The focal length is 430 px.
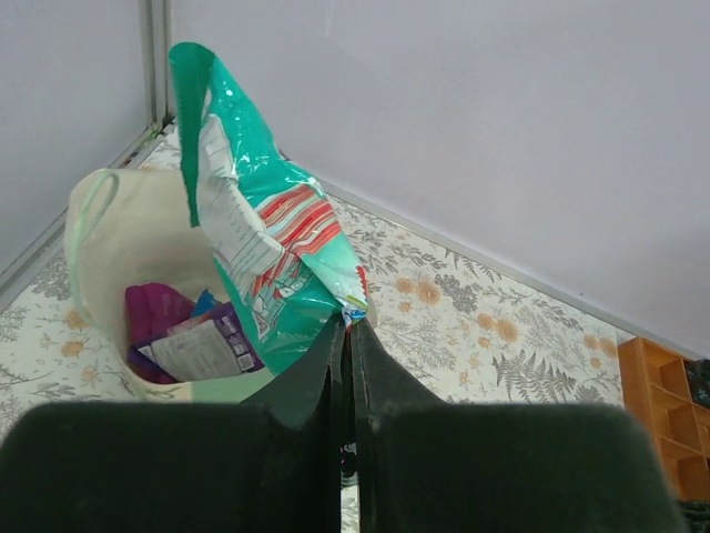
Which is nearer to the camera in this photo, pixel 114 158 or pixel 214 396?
pixel 214 396

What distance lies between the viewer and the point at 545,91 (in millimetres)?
547

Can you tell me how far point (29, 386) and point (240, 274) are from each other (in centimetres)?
45.1

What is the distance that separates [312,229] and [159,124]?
70.6cm

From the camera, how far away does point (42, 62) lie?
0.460 metres

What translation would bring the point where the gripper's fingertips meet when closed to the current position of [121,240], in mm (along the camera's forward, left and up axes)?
(226, 203, 47)

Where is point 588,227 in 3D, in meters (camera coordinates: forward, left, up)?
(0.686, -0.370, 0.073)

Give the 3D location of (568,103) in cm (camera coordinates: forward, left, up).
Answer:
(55.0, -27.2, 21.7)

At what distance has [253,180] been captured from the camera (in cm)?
13.9

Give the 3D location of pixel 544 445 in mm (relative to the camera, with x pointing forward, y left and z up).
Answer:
(32, -14, -13)

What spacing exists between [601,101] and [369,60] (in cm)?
30.2

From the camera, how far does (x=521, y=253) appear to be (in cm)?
77.1

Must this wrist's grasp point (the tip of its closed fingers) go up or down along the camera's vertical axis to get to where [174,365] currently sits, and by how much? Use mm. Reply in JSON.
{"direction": "down", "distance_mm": 59}

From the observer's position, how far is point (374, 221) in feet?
2.434

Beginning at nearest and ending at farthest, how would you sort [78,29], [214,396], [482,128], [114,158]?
[214,396] → [78,29] → [482,128] → [114,158]

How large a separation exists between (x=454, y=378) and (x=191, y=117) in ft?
1.842

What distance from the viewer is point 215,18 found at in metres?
0.591

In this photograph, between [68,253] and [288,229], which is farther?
[68,253]

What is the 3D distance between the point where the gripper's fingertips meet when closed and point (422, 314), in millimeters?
533

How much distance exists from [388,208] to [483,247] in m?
0.185

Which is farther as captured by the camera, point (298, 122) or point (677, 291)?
point (677, 291)

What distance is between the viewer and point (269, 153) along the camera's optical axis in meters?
0.142

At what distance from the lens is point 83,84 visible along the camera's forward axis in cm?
53.4

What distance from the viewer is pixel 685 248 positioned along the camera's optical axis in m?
0.667

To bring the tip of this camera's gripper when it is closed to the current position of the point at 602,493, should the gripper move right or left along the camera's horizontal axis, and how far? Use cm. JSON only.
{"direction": "right", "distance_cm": 2.1}

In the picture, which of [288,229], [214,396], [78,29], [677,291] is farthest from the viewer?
[677,291]

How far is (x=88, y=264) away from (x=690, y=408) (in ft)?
2.818
